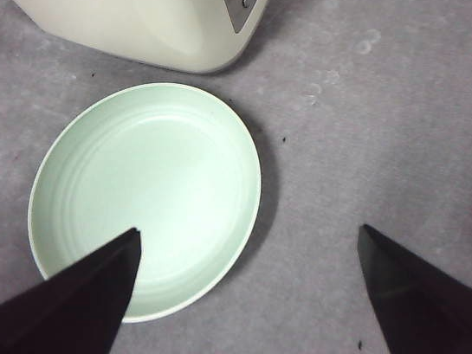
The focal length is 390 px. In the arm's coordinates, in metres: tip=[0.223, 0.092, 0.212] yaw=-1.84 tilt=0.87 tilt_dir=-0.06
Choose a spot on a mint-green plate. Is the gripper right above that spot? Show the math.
Mint-green plate: at (66, 173)
Going straight down, the gripper lands at: (308, 302)
Error right in the image ≈ -0.209 m
Error up in the image ≈ 0.107 m
Image right, in the arm's axes = (cos(yaw), sin(yaw)) = (cos(-1.84), sin(-1.84)) = (-0.266, -0.964)
Image up, in the arm's axes = (-sin(yaw), cos(yaw)) = (0.964, -0.266)
Move = error right × image right + error up × image up = -0.209 × (-0.266, -0.964) + 0.107 × (0.964, -0.266) = (0.159, 0.173) m
Goal = tip + move = (0.223, 0.092) + (0.159, 0.173) = (0.382, 0.265) m
Distance to move = √(0.159² + 0.173²) = 0.235 m
Lined up (within 0.02 m)? 0.235 ≥ 0.02, so no
